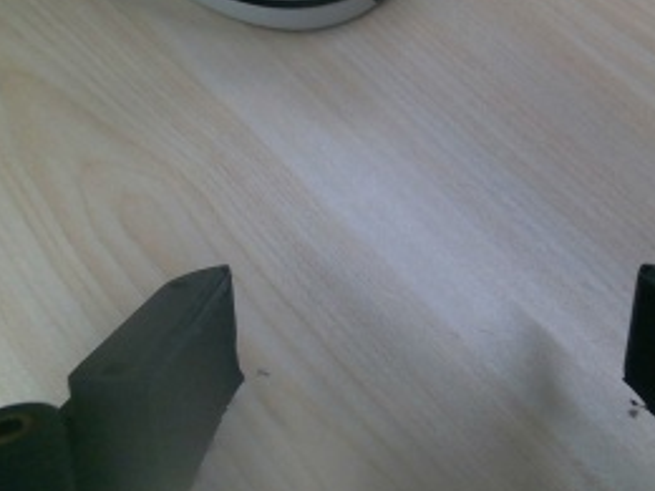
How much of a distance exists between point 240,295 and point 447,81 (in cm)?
7.6

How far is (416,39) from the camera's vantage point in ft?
0.481

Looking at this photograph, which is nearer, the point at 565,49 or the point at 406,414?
the point at 406,414

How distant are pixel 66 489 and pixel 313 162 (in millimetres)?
97

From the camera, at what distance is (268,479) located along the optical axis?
118 millimetres

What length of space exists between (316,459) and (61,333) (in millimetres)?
65

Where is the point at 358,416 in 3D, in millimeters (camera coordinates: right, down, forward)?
(7, 38, 120)

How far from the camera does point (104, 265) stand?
0.136m

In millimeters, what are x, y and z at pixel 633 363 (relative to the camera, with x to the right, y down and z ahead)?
(53, 20, 88)

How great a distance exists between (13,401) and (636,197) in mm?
153

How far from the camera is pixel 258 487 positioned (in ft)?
0.387

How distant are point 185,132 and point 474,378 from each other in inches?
3.69

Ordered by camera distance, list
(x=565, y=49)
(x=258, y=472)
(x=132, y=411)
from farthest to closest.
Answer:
1. (x=565, y=49)
2. (x=258, y=472)
3. (x=132, y=411)

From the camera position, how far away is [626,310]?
0.121 metres

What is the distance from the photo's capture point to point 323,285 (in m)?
0.129

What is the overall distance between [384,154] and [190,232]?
0.168 ft

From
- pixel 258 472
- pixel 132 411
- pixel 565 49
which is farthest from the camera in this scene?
pixel 565 49

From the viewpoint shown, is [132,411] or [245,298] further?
[245,298]

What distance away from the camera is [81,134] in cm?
14.6

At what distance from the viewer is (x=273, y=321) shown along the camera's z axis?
12.8 cm

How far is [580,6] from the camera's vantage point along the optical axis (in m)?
0.146

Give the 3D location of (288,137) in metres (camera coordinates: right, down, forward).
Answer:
(-0.009, -0.027, 0.141)
